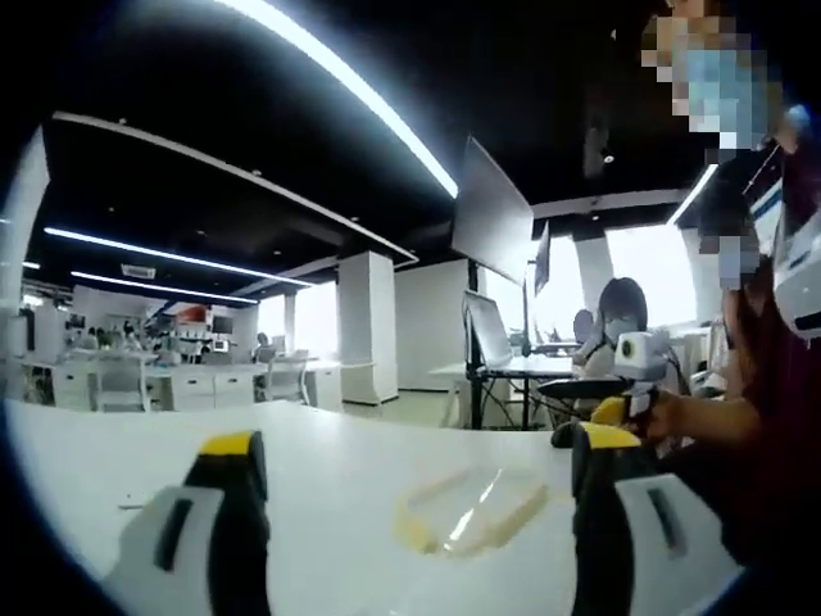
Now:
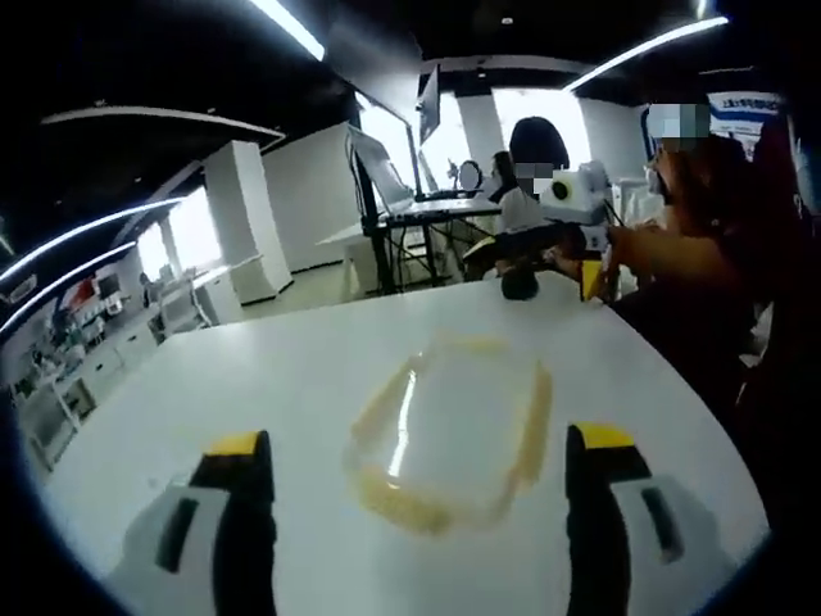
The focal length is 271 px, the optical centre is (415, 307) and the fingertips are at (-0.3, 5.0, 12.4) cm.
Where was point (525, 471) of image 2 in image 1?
[497, 538]
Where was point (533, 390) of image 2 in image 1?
[531, 501]
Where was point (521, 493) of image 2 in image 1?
[489, 549]
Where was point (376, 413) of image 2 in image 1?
[425, 495]
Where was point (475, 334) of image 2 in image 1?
[516, 464]
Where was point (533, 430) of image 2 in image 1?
[515, 518]
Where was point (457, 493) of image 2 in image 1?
[449, 535]
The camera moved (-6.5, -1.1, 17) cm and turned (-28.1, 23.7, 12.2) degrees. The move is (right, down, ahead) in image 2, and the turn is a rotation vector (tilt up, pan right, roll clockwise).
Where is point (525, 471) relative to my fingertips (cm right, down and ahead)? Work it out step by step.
Match in image 1: (497, 538)
Lens distortion: too large to triangulate
Estimated depth ≈ 16.4 cm
Right of the camera ≈ 8.3 cm
Down from the camera ≈ 12.4 cm
From the fingertips = (right, down, depth) - fingertips = (8.3, 12.4, 16.4) - (-0.3, 5.0, 12.4) = (8.6, 7.4, 4.0) cm
Between the fingers? no
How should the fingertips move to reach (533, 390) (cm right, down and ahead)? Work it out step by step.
Match in image 1: (531, 501)
Lens distortion: too large to triangulate
Estimated depth ≈ 24.0 cm
Right of the camera ≈ 11.6 cm
Down from the camera ≈ 8.2 cm
From the fingertips = (right, down, depth) - fingertips = (11.6, 8.2, 24.0) - (-0.3, 5.0, 12.4) = (11.9, 3.2, 11.6) cm
Between the fingers? no
